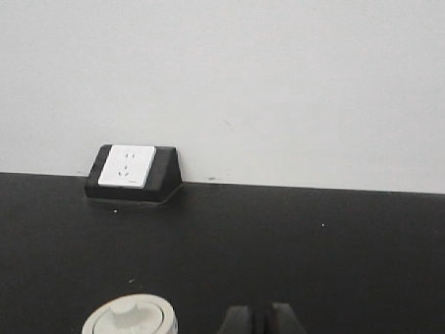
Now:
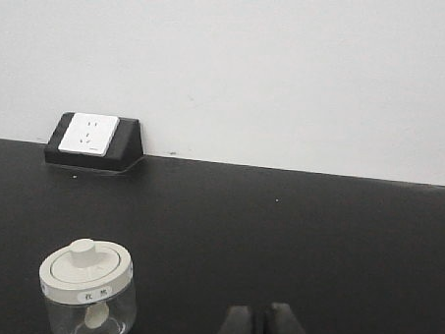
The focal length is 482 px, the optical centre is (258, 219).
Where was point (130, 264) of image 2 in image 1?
[174, 320]
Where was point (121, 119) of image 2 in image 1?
[158, 148]
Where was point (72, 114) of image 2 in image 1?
[109, 146]
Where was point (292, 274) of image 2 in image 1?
[346, 312]
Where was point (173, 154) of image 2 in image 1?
[212, 179]
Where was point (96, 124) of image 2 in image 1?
[134, 155]
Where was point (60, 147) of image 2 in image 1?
[99, 182]
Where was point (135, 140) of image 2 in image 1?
[173, 170]
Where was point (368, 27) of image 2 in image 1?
[411, 35]
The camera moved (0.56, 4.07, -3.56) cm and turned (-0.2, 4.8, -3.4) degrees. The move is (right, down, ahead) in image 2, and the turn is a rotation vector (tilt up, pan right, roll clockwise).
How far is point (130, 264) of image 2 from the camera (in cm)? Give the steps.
Same point in image 1: (174, 320)
Lens distortion: small
Corrected for the turn = (174, 320) rotated by (0.2, -4.8, 3.4) degrees = (126, 314)
Shift in y = 314 − 264 = 50 px
Pixels from centre = 314 − 219 = 95 px
Depth = (focal length × move down − pixels from centre × move ahead) / shift = (482 × 4.07 − 95 × (-3.56)) / 50 = (1961.74 − (-338.2)) / 50 = 2299.94 / 50 = 46.0 cm
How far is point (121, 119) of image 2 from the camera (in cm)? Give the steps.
Same point in image 1: (158, 148)
Lens distortion: small
Corrected for the turn = (158, 148) rotated by (0.2, -4.8, 3.4) degrees = (120, 138)
Shift in y = 138 − 119 = 19 px
Pixels from centre = 138 − 219 = -81 px
Depth = (focal length × move down − pixels from centre × move ahead) / shift = (482 × 4.07 − (-81) × (-3.56)) / 19 = (1961.74 − 288.36) / 19 = 1673.38 / 19 = 88.1 cm
